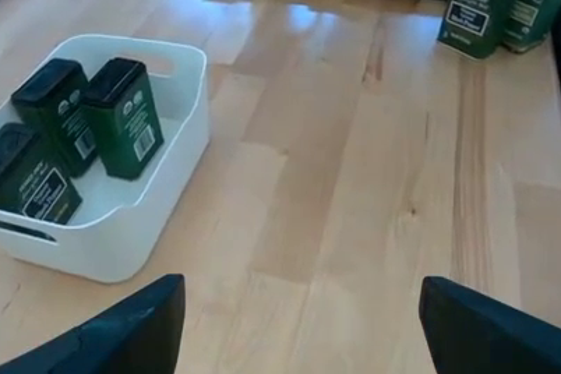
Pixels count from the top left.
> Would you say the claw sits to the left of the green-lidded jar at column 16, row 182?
No.
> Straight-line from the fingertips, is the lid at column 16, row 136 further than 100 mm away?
Yes.
